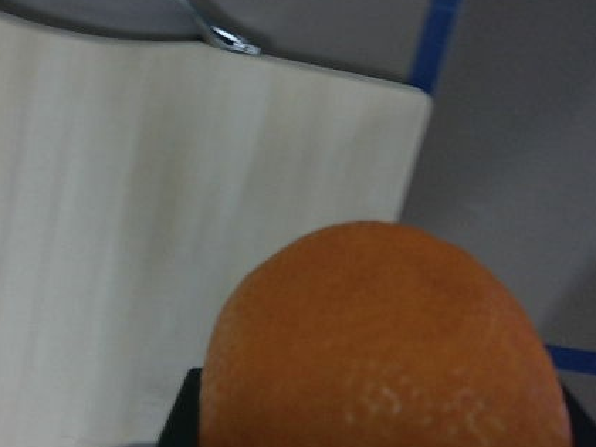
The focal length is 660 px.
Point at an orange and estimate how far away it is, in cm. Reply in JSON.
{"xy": [378, 371], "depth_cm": 11.2}
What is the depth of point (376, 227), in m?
0.14
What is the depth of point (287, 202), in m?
0.23
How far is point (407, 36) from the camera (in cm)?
22.4
